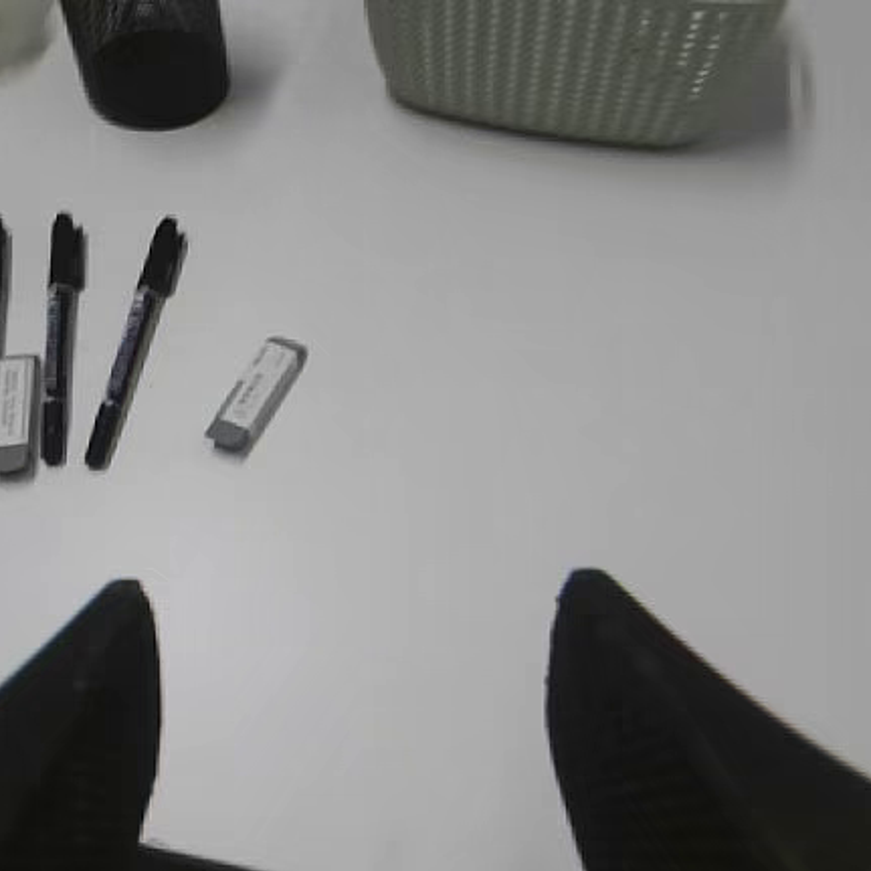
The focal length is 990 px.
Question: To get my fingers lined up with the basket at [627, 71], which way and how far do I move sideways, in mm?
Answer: 130 mm right

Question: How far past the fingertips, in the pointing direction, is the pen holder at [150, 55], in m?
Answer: 0.413 m

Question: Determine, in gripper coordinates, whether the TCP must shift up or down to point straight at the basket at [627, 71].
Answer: up

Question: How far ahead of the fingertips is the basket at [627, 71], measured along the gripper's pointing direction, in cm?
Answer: 38.1 cm

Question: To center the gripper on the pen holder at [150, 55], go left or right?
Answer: left

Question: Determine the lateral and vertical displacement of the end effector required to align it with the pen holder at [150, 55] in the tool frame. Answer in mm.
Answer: 91 mm left, then 47 mm up

